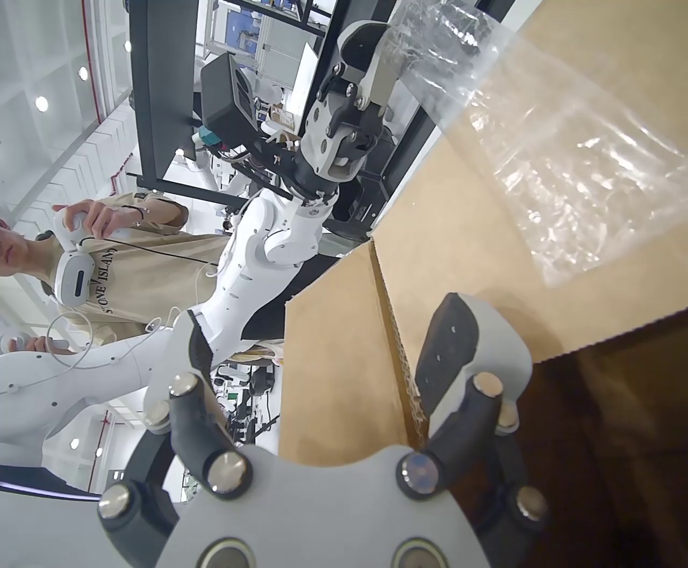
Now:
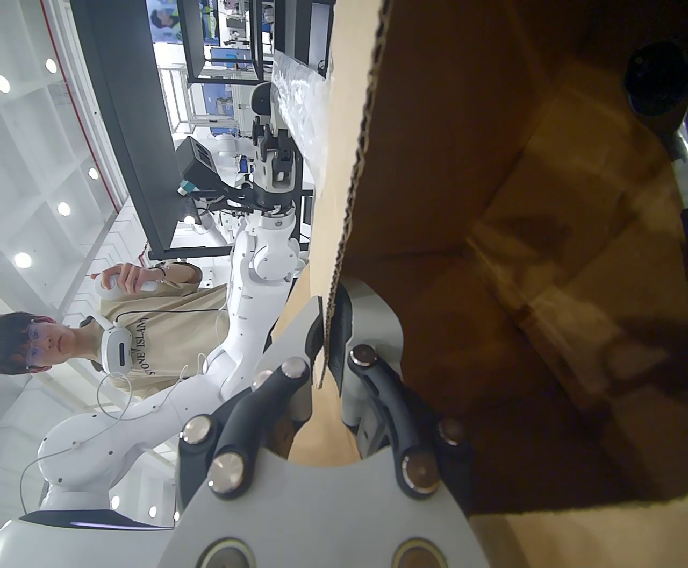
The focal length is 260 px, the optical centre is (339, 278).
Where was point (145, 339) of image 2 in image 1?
[109, 272]
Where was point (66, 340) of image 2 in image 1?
[17, 251]
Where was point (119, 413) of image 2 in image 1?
[71, 360]
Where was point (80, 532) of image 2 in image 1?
[9, 495]
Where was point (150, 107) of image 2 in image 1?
[183, 7]
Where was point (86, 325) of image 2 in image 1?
[43, 240]
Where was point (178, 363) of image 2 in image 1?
[142, 307]
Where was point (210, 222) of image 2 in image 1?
[205, 162]
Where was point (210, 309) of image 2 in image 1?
[191, 258]
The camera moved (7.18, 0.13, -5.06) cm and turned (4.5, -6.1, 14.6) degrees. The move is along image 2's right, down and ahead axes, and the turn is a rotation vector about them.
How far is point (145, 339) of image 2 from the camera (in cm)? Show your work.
In image 1: (109, 272)
Lens distortion: too large to triangulate
Estimated depth ≈ 76.4 cm
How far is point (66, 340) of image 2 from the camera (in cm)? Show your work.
In image 1: (17, 251)
Lens distortion: too large to triangulate
Estimated depth ≈ 74.2 cm
